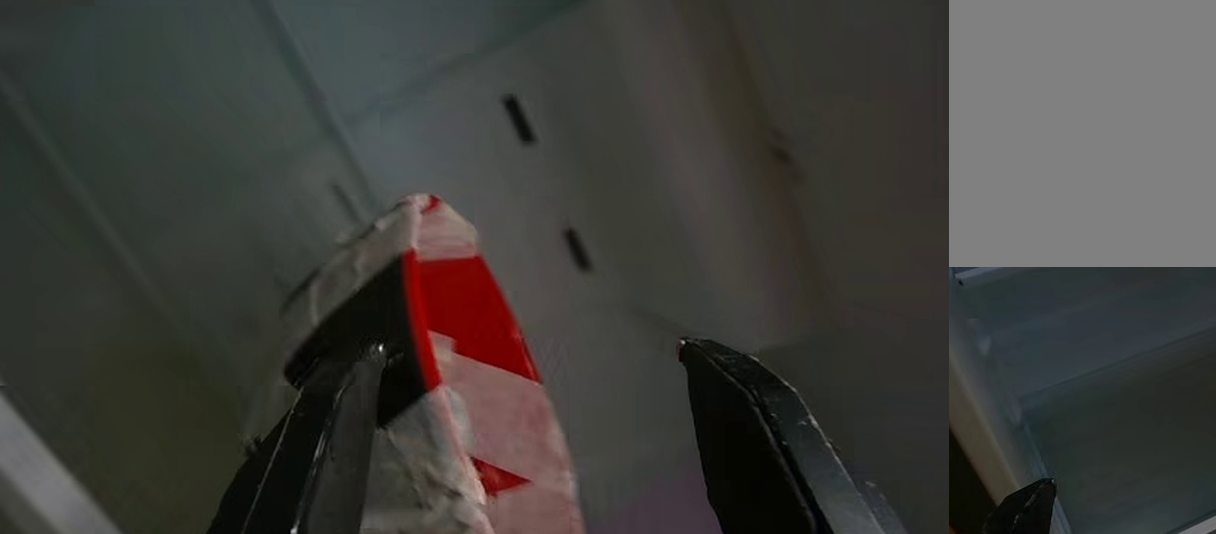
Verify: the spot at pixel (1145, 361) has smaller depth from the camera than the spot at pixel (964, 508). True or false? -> false
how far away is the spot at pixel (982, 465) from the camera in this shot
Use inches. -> It's roughly 8.7 in from the lens.
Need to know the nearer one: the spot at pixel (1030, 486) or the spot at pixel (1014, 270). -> Looks like the spot at pixel (1030, 486).
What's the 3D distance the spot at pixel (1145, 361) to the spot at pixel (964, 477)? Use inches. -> About 13.7 in, straight-line.
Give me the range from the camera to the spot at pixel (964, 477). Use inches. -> About 8.7 in from the camera.
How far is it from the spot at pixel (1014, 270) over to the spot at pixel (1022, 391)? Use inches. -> About 9.6 in, straight-line.
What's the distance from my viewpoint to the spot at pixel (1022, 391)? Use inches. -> It's about 20.5 in away.
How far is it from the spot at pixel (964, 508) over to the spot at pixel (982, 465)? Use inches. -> The distance is about 1.0 in.
